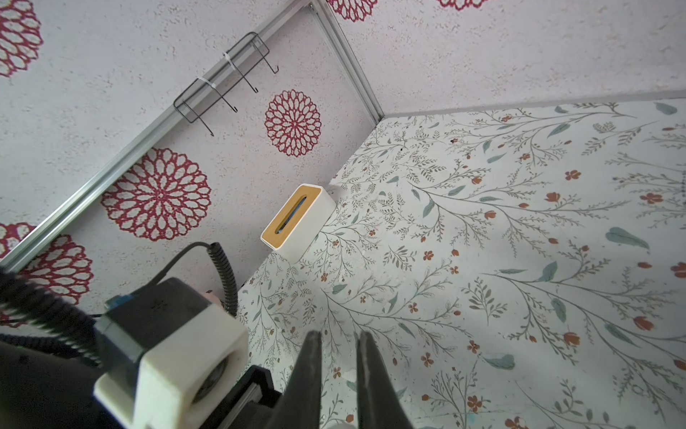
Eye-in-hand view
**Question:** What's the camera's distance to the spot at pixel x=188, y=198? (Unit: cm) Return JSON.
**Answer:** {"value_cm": 59.1}

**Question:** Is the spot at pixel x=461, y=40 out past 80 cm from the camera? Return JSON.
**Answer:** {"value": false}

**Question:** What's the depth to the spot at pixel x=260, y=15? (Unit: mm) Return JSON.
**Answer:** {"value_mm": 571}

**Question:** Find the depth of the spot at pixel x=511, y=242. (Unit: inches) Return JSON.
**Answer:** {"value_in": 12.6}

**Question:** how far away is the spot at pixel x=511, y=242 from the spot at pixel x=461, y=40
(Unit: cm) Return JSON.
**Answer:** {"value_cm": 39.0}

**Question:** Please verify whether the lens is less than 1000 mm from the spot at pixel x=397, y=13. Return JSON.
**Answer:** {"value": true}

